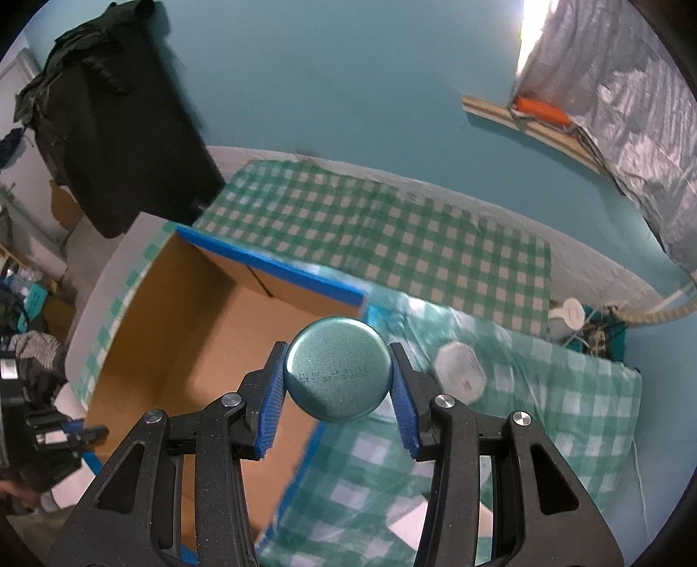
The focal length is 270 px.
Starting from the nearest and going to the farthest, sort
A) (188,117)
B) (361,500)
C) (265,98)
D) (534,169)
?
(361,500)
(534,169)
(265,98)
(188,117)

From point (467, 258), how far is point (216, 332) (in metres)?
0.664

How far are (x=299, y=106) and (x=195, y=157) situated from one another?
60.0cm

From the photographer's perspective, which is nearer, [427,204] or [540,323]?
[540,323]

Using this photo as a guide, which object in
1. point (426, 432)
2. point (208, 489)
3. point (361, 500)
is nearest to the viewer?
point (208, 489)

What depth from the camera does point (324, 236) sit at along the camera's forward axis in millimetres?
788

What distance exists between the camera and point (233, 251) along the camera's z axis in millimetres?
239

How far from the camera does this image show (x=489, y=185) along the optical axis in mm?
645

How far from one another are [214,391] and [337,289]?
0.692 feet

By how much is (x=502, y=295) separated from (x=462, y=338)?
0.476 metres

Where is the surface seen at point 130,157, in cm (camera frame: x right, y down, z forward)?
(-77.9, -46.9, 70.7)

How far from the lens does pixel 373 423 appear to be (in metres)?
0.256

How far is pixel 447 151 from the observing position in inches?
24.51

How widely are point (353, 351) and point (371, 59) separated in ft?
2.199

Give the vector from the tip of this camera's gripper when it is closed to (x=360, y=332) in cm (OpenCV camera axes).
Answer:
(0.8, -1.7, -2.8)

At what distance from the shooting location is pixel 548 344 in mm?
262

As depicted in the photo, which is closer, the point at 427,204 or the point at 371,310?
the point at 371,310

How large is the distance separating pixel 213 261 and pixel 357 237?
1.615 feet

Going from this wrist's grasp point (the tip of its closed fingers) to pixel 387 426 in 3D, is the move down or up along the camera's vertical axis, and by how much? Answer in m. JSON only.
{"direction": "down", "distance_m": 0.116}

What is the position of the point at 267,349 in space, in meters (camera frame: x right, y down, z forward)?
(-0.082, 0.079, 0.303)

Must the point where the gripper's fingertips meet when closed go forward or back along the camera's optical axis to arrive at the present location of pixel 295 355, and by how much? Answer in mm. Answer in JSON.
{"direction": "back", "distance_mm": 29}

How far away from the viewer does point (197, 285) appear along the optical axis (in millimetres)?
318

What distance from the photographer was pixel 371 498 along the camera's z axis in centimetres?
21.7

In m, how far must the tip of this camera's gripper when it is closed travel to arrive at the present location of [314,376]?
0.034

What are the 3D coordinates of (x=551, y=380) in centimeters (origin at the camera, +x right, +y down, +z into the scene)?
(26.8, 12.3, 24.2)

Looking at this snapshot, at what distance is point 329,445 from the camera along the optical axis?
249 millimetres

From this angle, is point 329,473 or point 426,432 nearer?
point 426,432
